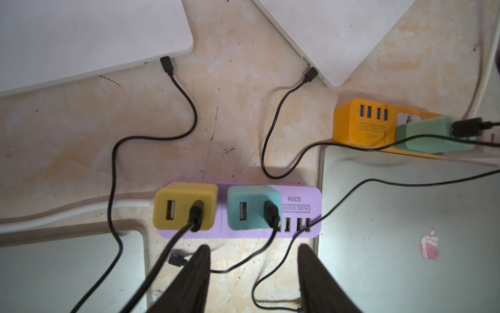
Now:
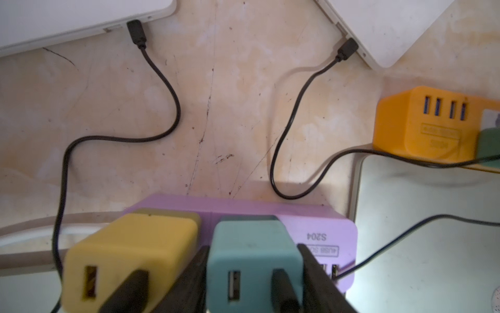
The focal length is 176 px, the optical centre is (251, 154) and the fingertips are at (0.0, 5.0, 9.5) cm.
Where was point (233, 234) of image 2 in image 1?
[240, 188]
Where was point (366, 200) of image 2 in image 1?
[328, 176]
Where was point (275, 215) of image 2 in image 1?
[266, 184]
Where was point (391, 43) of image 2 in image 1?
[339, 70]
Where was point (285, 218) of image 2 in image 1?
[273, 187]
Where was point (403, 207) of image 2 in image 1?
[353, 180]
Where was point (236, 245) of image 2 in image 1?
[243, 191]
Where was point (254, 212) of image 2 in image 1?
[252, 183]
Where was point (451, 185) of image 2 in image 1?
[386, 165]
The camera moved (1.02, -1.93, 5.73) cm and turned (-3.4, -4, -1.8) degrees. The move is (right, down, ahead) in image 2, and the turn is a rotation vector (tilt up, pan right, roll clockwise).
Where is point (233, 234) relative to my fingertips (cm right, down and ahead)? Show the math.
In image 1: (240, 188)
Lens distortion: small
Corrected for the turn = (240, 188) rotated by (3.4, 4, 1.8) degrees = (251, 177)
Disparity in y = 177 − 234 = -57 px
Pixels from centre = 177 − 154 = 23 px
Depth = (focal length × move down − pixels from centre × move ahead) / disparity = (176 × (-1.93) − 23 × 5.73) / (-57) = (-339.68 − 131.79) / (-57) = -471.47 / (-57) = 8.3 cm
Right of the camera ≈ -0.9 cm
Down from the camera ≈ 3.5 cm
Offset = (right, down, depth) − fingertips = (-0.9, 3.5, 8.3) − (0.0, 5.0, 9.5) = (-0.9, -1.5, -1.2) cm
If I closed now, would that point be between the fingertips? no
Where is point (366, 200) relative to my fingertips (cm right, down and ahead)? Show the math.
In image 1: (328, 176)
Lens distortion: small
Corrected for the turn = (328, 176) rotated by (3.4, 4, 1.8) degrees = (342, 169)
Disparity in y = 169 − 200 = -31 px
Pixels from centre = 169 − 154 = 15 px
Depth = (focal length × move down − pixels from centre × move ahead) / disparity = (176 × (-1.93) − 15 × 5.73) / (-31) = (-339.68 − 85.95) / (-31) = -425.63 / (-31) = 13.7 cm
Right of the camera ≈ 9.0 cm
Down from the camera ≈ 3.3 cm
Offset = (right, down, depth) − fingertips = (9.0, 3.3, 13.7) − (0.0, 5.0, 9.5) = (9.0, -1.7, 4.2) cm
If I closed now, would that point be between the fingertips? no
